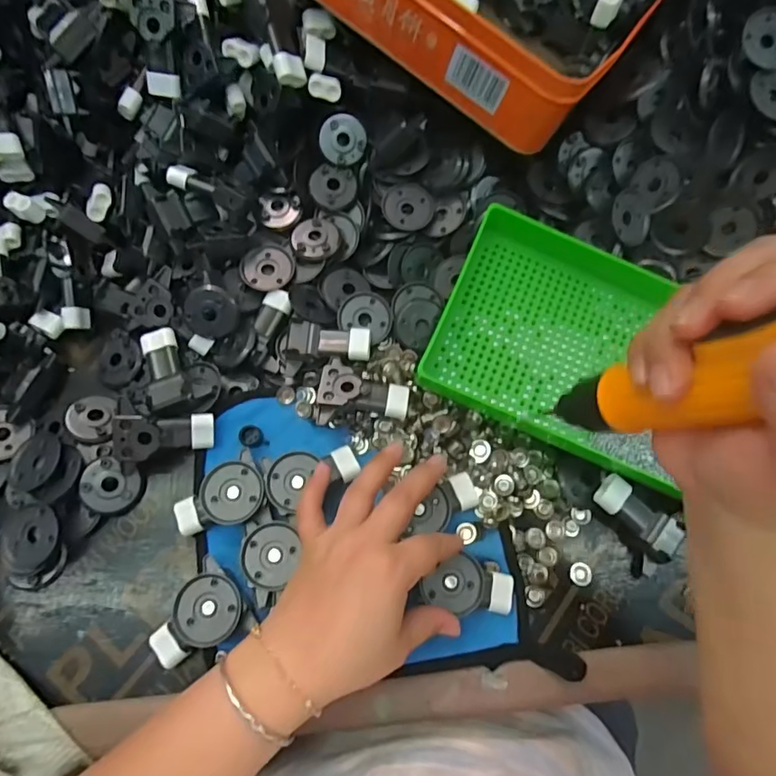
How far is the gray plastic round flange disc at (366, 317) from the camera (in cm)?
41.9
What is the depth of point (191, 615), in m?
0.329
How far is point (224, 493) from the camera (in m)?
0.355
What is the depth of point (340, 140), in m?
0.425
